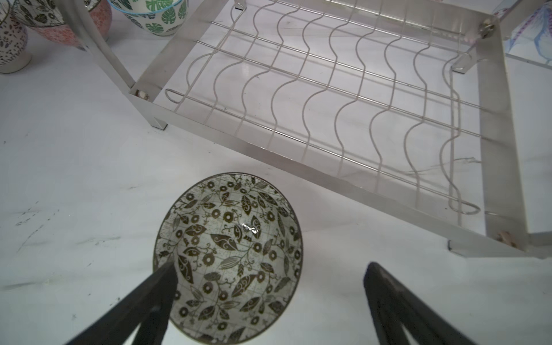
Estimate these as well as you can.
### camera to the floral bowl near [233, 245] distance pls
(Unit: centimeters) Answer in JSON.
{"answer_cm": 20.0}

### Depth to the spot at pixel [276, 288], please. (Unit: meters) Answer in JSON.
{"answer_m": 0.162}

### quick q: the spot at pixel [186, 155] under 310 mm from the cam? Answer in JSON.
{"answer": true}

